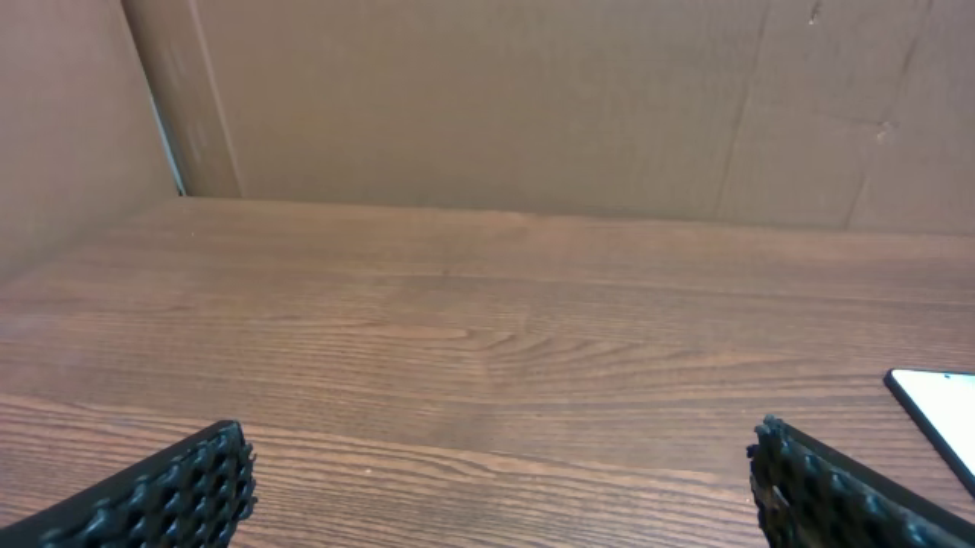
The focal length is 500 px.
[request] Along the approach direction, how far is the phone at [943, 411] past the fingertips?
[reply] 6.8 in
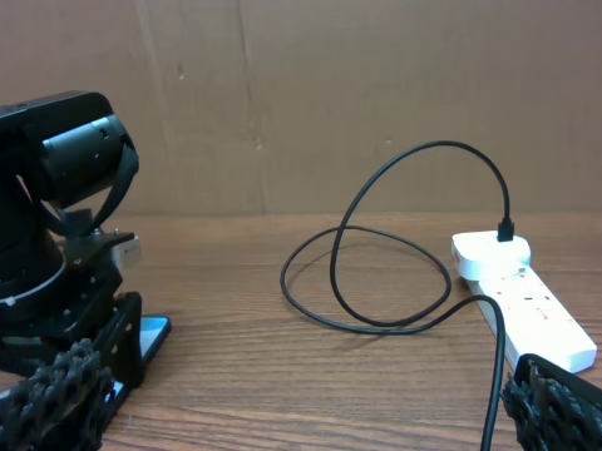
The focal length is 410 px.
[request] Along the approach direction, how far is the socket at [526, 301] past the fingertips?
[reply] 9.1 in
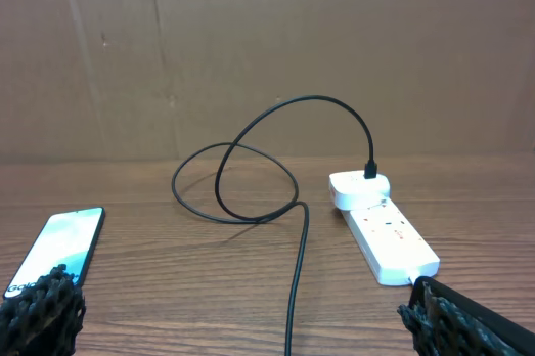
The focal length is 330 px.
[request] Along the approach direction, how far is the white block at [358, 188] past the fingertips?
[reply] 11.3 in
